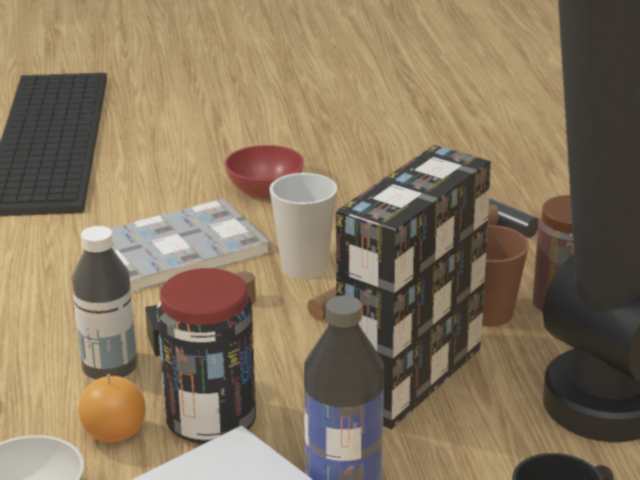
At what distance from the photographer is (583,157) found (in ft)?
3.962

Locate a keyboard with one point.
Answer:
(50, 143)

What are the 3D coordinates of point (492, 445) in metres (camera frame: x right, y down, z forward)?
(0.166, 0.198, 1.347)

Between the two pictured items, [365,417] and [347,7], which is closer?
[365,417]

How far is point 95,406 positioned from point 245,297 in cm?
17.8

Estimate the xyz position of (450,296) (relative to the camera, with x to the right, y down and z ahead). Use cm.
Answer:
(13.0, 5.6, 139.2)

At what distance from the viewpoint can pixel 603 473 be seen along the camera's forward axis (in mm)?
1181

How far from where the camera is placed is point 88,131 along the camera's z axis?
1941mm

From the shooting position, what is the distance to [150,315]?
1.490 meters

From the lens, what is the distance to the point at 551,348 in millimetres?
1492

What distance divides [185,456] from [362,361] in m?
0.201

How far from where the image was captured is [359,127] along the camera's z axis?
1985mm

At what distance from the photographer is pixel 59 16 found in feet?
7.841

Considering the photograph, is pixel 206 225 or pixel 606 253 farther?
pixel 206 225

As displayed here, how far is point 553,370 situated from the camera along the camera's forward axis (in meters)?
1.395

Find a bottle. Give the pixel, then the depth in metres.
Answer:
(103, 308), 1.404 metres

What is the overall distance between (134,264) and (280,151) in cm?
30.7

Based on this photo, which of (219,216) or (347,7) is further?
(347,7)

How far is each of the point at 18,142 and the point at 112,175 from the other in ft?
0.516
